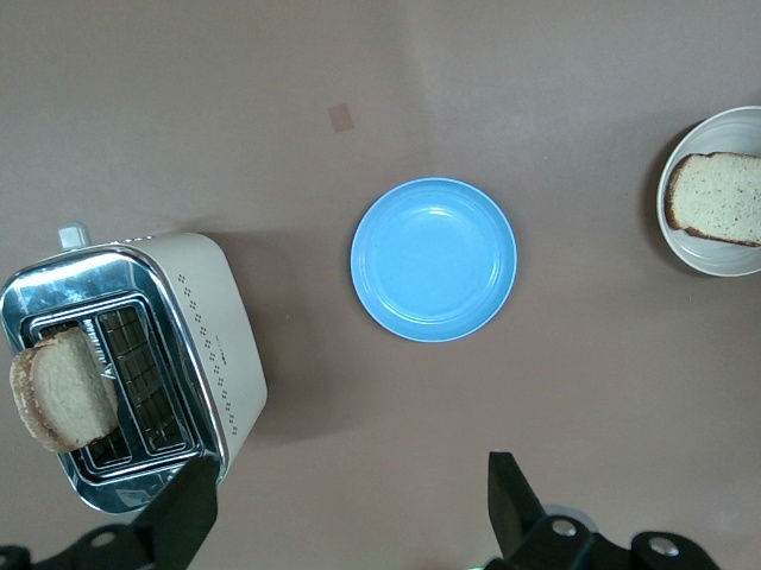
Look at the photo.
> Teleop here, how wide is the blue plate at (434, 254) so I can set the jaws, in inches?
7.8 in.
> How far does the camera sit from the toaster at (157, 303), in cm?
39.3 cm.
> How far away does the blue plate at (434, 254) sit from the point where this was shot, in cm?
56.4 cm.
